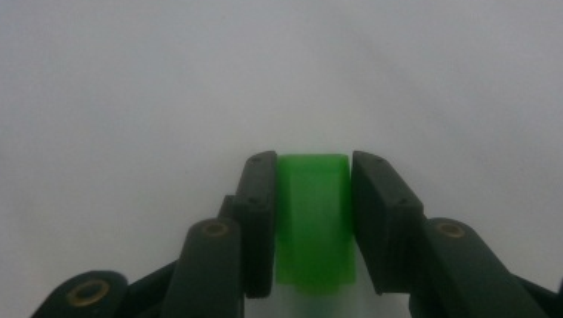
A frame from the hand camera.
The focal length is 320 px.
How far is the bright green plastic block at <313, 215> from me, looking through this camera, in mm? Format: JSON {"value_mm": 89}
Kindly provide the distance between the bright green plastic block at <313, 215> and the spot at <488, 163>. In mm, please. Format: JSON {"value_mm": 74}
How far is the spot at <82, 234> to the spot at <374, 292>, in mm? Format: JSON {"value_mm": 101}
